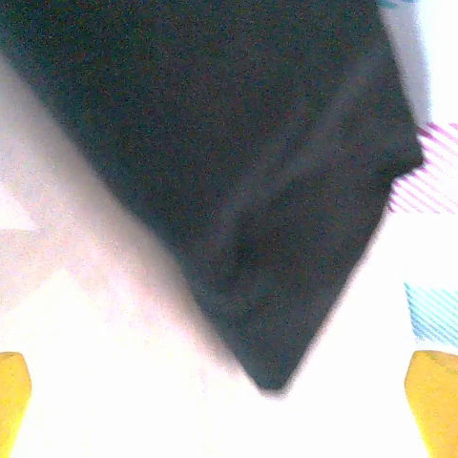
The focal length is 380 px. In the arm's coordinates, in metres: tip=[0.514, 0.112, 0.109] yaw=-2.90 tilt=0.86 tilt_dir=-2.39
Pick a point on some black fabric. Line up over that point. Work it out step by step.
Black fabric: at (248, 124)
Going straight down, the gripper lands at: (68, 306)
Offset right in the image ≈ 0.057 m
Offset up in the image ≈ 0.073 m
Image right, in the arm's axes = (cos(yaw), sin(yaw)) = (cos(-2.90), sin(-2.90)) = (-0.971, -0.239)
Image up, in the arm's axes = (-sin(yaw), cos(yaw)) = (0.239, -0.971)
Move = offset right · image right + offset up · image up = 0.057 · (-0.971, -0.239) + 0.073 · (0.239, -0.971) = (-0.038, -0.085) m
Target = tip + move = (0.514, 0.112) + (-0.038, -0.085) = (0.476, 0.027) m
Length of the move = √((-0.038)² + (-0.085)²) = 0.093 m
Already lined up (within 0.02 m)? 0.093 ≥ 0.02, so no
